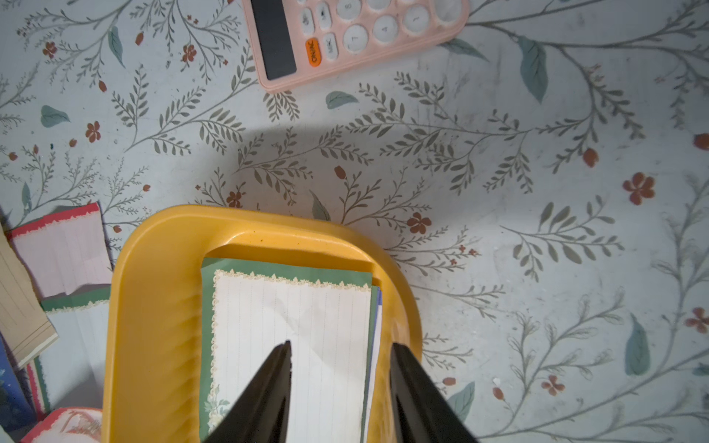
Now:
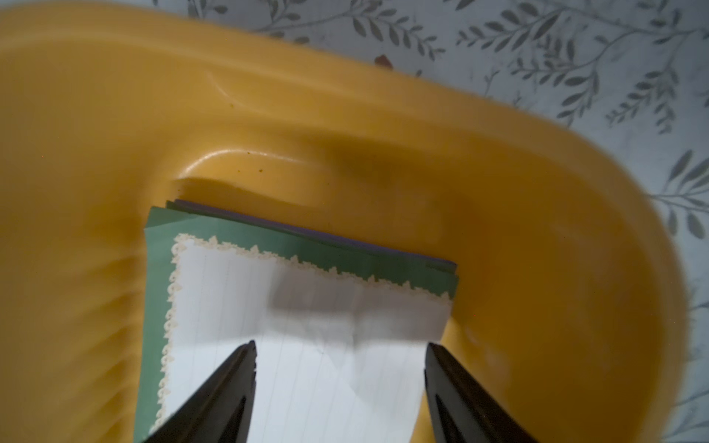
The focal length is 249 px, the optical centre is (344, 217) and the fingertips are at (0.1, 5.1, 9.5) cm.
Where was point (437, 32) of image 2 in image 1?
[368, 150]
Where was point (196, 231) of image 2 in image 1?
[223, 267]
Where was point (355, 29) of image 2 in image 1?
[322, 154]
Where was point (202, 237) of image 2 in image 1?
[226, 270]
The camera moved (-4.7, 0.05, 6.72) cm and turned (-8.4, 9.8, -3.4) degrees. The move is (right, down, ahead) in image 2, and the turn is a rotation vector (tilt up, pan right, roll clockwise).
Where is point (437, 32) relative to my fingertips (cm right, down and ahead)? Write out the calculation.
Same point in image 1: (368, 150)
Lens distortion: small
Corrected for the turn = (368, 150) rotated by (8.4, -9.8, 3.4) degrees = (331, 110)
Parallax in x = 331 − 437 = -106 px
Pixels from centre = 331 − 344 = -13 px
Depth = (focal length × move right − pixels from centre × move ahead) ÷ parallax = (249 × (-4.7) − (-13) × 6.72) ÷ (-106) = (-1170.3 − (-87.36)) ÷ (-106) = -1082.94 ÷ (-106) = 10.2 cm
Right of the camera ≈ 3.8 cm
Down from the camera ≈ -7.1 cm
From the fingertips = (right, down, depth) − fingertips = (3.8, -7.1, 10.2) − (0.1, 5.1, 9.5) = (3.7, -12.2, 0.7) cm
Would closing now pinch that exact spot? no
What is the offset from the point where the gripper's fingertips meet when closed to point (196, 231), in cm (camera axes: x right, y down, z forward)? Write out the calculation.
Same point in image 1: (223, 267)
Lens distortion: small, but non-square pixels can throw off triangulation
Depth ≈ 10.0 cm
Right of the camera = (x − centre x) × depth ÷ focal length = (196 − 344) × 10.0 ÷ 249 = -5.9 cm
Down from the camera = (y − centre y) × depth ÷ focal length = (231 − 217) × 10.0 ÷ 249 = 0.6 cm
From the fingertips = (right, down, depth) − fingertips = (-5.9, 0.6, 10.0) − (0.1, 5.1, 9.5) = (-6.0, -4.5, 0.5) cm
Would closing now pinch that exact spot? no
